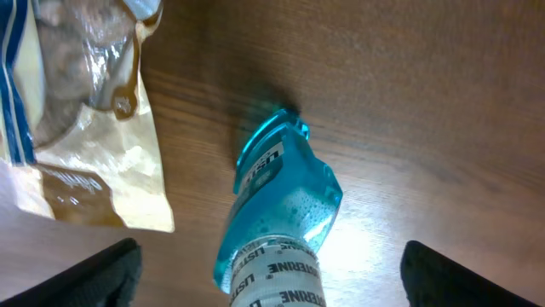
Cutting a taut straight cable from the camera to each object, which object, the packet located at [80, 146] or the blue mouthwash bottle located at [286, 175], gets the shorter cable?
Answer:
The blue mouthwash bottle
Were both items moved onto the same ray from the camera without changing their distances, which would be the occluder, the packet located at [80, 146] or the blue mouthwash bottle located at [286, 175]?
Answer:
The blue mouthwash bottle
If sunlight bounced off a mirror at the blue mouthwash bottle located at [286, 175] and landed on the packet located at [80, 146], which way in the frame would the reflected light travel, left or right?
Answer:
Left
